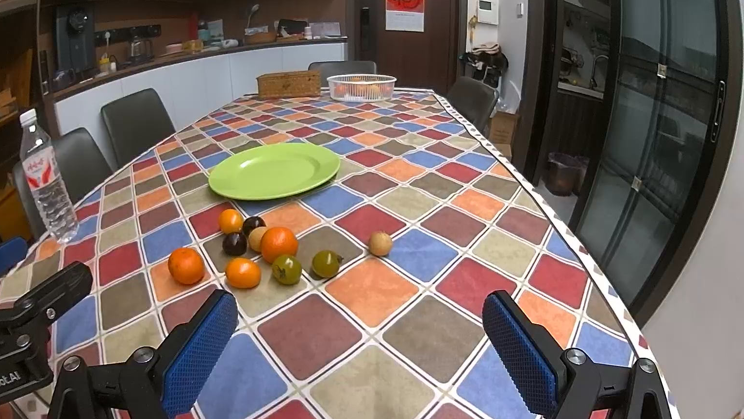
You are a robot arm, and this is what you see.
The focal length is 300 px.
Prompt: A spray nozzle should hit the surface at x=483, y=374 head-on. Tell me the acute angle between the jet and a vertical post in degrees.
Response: About 0 deg.

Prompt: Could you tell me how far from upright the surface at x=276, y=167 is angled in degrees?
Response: About 88 deg.

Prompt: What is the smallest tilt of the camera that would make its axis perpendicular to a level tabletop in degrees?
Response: About 58 deg.

